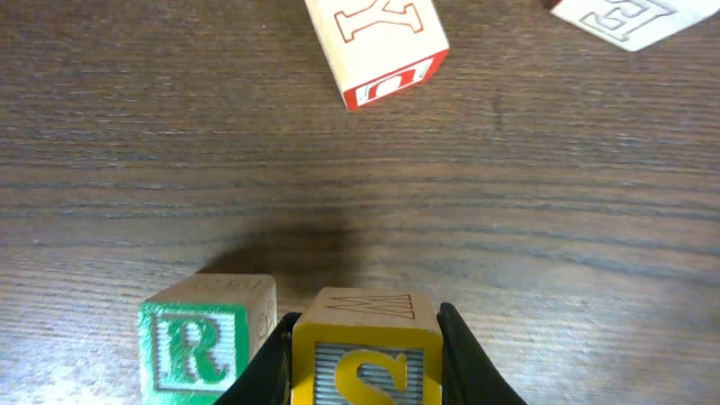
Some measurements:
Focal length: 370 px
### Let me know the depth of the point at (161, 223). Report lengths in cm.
~13.1 centimetres

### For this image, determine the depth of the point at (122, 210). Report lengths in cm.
~13.2 centimetres

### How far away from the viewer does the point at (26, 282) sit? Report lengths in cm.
~13.4 centimetres

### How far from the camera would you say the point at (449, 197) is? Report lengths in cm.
~12.8 centimetres

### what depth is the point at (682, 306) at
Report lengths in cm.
~12.7 centimetres

